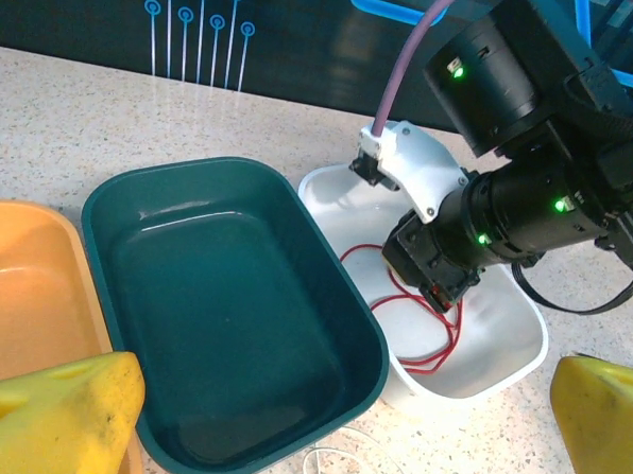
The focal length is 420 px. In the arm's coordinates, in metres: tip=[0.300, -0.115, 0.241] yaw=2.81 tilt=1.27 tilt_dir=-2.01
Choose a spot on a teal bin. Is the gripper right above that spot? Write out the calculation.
Teal bin: pixel (251, 332)
Spot straight below the gripper: below the image
Error right in the image: about -0.007 m
Error up in the image: about 0.132 m
Image right, in the arm's axes = (cos(yaw), sin(yaw)) = (cos(2.81), sin(2.81)) = (-0.946, 0.326)
Image up, in the arm's axes = (-sin(yaw), cos(yaw)) = (-0.326, -0.946)
Move = error right * image right + error up * image up = -0.007 * (-0.946, 0.326) + 0.132 * (-0.326, -0.946) = (-0.036, -0.127) m
New position = tip + move = (0.300, -0.115) + (-0.036, -0.127) = (0.264, -0.242) m
Distance to move = sqrt((-0.036)^2 + (-0.127)^2) = 0.132 m
Lined up (within 0.02 m)? 0.132 >= 0.02, so no
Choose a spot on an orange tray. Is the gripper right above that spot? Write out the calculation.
Orange tray: pixel (53, 327)
Spot straight below the gripper: below the image
Error right in the image: about -0.146 m
Error up in the image: about 0.111 m
Image right, in the arm's axes = (cos(yaw), sin(yaw)) = (cos(2.81), sin(2.81)) = (-0.946, 0.326)
Image up, in the arm's axes = (-sin(yaw), cos(yaw)) = (-0.326, -0.946)
Move = error right * image right + error up * image up = -0.146 * (-0.946, 0.326) + 0.111 * (-0.326, -0.946) = (0.102, -0.153) m
New position = tip + move = (0.300, -0.115) + (0.102, -0.153) = (0.402, -0.268) m
Distance to move = sqrt(0.102^2 + (-0.153)^2) = 0.184 m
Lined up (within 0.02 m)? 0.184 >= 0.02, so no
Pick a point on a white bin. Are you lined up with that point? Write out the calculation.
White bin: pixel (503, 337)
Spot straight below the gripper: below the image
Error right in the image: about 0.222 m
Error up in the image: about 0.157 m
Image right, in the arm's axes = (cos(yaw), sin(yaw)) = (cos(2.81), sin(2.81)) = (-0.946, 0.326)
Image up, in the arm's axes = (-sin(yaw), cos(yaw)) = (-0.326, -0.946)
Move = error right * image right + error up * image up = 0.222 * (-0.946, 0.326) + 0.157 * (-0.326, -0.946) = (-0.261, -0.076) m
New position = tip + move = (0.300, -0.115) + (-0.261, -0.076) = (0.039, -0.191) m
Distance to move = sqrt((-0.261)^2 + (-0.076)^2) = 0.272 m
Lined up (within 0.02 m)? 0.272 >= 0.02, so no
